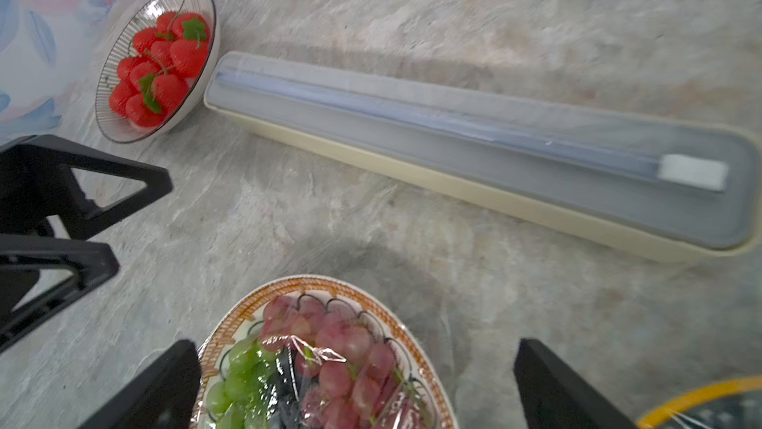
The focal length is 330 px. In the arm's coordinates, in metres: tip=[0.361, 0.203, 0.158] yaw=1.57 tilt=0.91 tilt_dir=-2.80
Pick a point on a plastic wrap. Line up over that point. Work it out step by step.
Plastic wrap: pixel (316, 393)
Going straight down, the gripper lands at: (454, 330)
Gap right in the picture ≈ -0.076 m
Gap up in the picture ≈ -0.031 m
Picture right, in the arm's axes = (cos(yaw), sin(yaw)) = (cos(1.57), sin(1.57)) = (0.001, 1.000)
Picture up, in the arm's axes = (-sin(yaw), cos(yaw)) = (-1.000, 0.001)
Move = gap right · picture right + gap up · picture up = -0.076 · (0.001, 1.000) + (-0.031) · (-1.000, 0.001) = (0.031, -0.076) m
Target = tip + move = (0.361, 0.203) + (0.031, -0.076) = (0.392, 0.127) m
Length of the move = √(0.031² + (-0.076)²) = 0.082 m
Lined up before the move (within 0.02 m)? 0.082 ≥ 0.02, so no
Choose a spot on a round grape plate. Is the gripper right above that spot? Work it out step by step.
Round grape plate: pixel (313, 290)
Going straight down, the gripper lands at: (454, 330)
Gap right in the picture ≈ -0.089 m
Gap up in the picture ≈ 0.024 m
Picture right, in the arm's axes = (cos(yaw), sin(yaw)) = (cos(1.57), sin(1.57)) = (0.001, 1.000)
Picture up, in the arm's axes = (-sin(yaw), cos(yaw)) = (-1.000, 0.001)
Move = gap right · picture right + gap up · picture up = -0.089 · (0.001, 1.000) + 0.024 · (-1.000, 0.001) = (-0.024, -0.089) m
Target = tip + move = (0.361, 0.203) + (-0.024, -0.089) = (0.337, 0.114) m
Length of the move = √((-0.024)² + (-0.089)²) = 0.092 m
Lined up (within 0.02 m)? 0.092 ≥ 0.02, so no
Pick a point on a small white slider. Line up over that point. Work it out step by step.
Small white slider: pixel (691, 171)
Going straight down, the gripper lands at: (454, 330)
Gap right in the picture ≈ 0.116 m
Gap up in the picture ≈ 0.063 m
Picture right, in the arm's axes = (cos(yaw), sin(yaw)) = (cos(1.57), sin(1.57)) = (0.001, 1.000)
Picture up, in the arm's axes = (-sin(yaw), cos(yaw)) = (-1.000, 0.001)
Move = gap right · picture right + gap up · picture up = 0.116 · (0.001, 1.000) + 0.063 · (-1.000, 0.001) = (-0.063, 0.116) m
Target = tip + move = (0.361, 0.203) + (-0.063, 0.116) = (0.298, 0.319) m
Length of the move = √((-0.063)² + 0.116²) = 0.132 m
Lined up before the move (within 0.02 m)? 0.132 ≥ 0.02, so no
